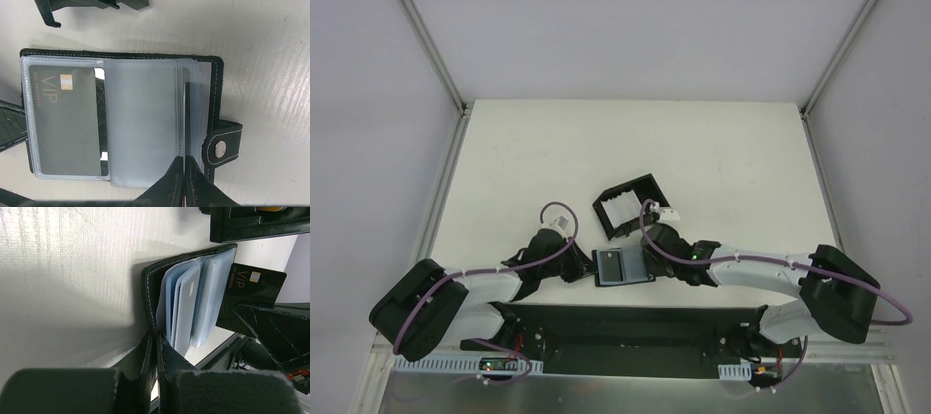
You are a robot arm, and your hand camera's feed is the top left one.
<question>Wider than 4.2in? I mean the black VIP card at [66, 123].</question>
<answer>No.</answer>
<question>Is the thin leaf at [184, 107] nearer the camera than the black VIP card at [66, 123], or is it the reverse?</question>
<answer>The thin leaf.</answer>
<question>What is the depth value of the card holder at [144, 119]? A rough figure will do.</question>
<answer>16cm.</answer>
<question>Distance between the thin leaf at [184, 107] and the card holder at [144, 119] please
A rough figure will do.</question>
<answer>3cm.</answer>
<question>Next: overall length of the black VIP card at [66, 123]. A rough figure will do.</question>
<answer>8cm.</answer>
